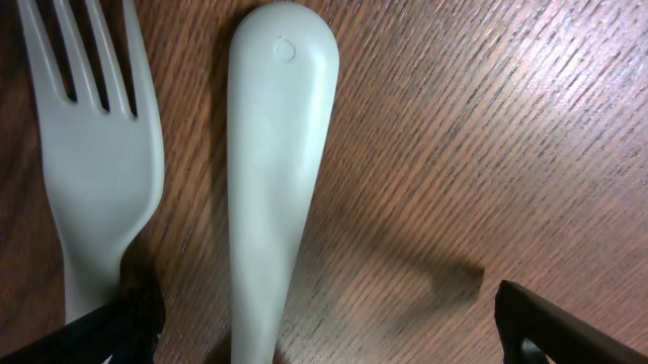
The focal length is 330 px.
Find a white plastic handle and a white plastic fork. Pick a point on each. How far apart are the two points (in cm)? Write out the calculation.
White plastic handle: at (278, 172), depth ≈ 7.1 cm
White plastic fork: at (91, 152), depth ≈ 7.0 cm
Gap across the image ≈ 4.1 cm
Depth gap = 7.1 - 7.0 = 0.1 cm
Distance = √(gap across the image² + depth gap²) = √(4.1² + 0.1²) = 4.1 cm
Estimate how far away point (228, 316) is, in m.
0.100
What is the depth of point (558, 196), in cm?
8.9
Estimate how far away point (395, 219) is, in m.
0.089
